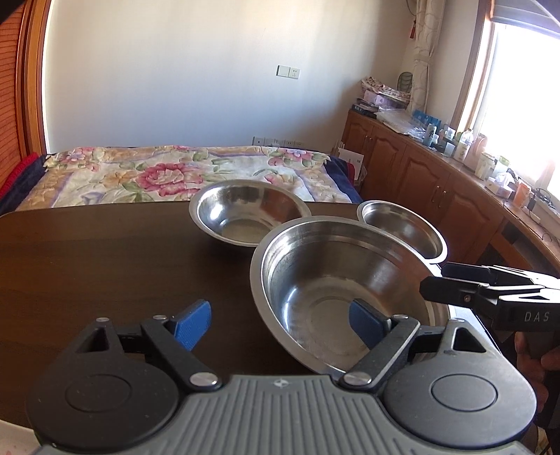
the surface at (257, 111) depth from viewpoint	176 cm
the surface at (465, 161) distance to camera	122 cm
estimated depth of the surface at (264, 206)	31 cm
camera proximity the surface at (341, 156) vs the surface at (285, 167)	The surface at (285, 167)
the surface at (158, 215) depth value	30 cm
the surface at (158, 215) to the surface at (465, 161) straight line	161 cm
